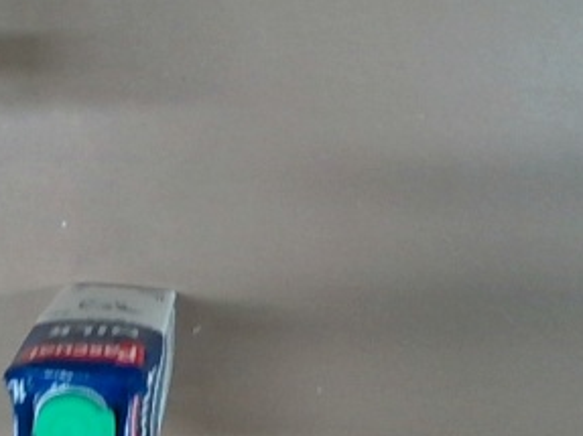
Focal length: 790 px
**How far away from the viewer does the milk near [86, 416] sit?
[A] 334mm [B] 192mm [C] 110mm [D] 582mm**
[A]

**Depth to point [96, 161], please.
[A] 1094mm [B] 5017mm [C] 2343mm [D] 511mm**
[D]

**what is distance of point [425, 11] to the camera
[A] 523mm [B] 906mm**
[A]

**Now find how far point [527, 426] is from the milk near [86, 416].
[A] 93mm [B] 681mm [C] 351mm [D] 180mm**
[C]

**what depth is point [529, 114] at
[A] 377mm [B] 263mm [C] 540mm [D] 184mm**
[C]

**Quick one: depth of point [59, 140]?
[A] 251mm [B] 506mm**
[B]

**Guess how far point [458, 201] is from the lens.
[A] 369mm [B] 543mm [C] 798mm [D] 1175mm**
[B]

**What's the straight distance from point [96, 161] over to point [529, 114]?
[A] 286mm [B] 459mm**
[A]

